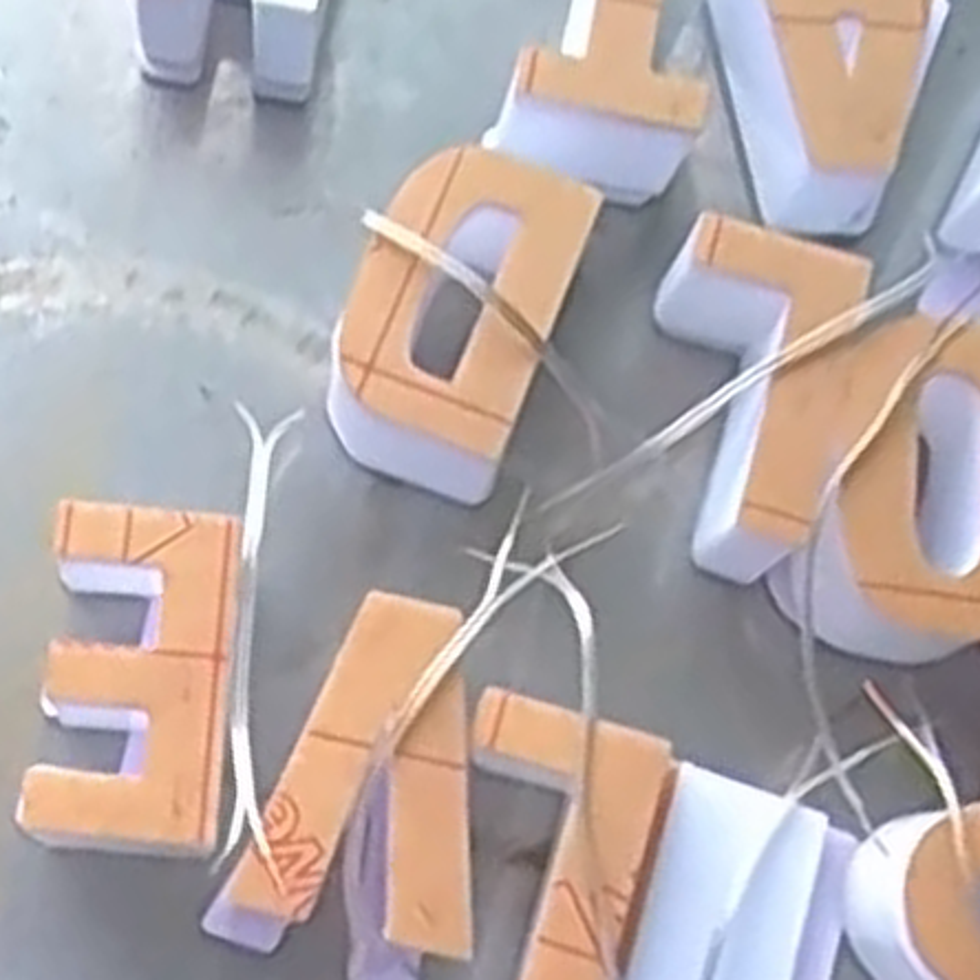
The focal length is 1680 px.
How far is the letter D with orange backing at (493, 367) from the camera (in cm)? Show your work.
Opposite edges: (510, 155), (386, 475)
Actual size ≈ 9.3 cm
Size in pixels = √((510 - 386)² + (475 - 155)²) = 343 px
Depth = focal length · actual size / size in pixels = 1680 · 9.3 / 343 = 45.6 cm
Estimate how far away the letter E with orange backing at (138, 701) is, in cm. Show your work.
Opposite edges: (145, 506), (113, 851)
Actual size ≈ 8.8 cm
Size in pixels = √((145 - 113)² + (851 - 506)²) = 346 px
Depth = focal length · actual size / size in pixels = 1680 · 8.8 / 346 = 42.7 cm
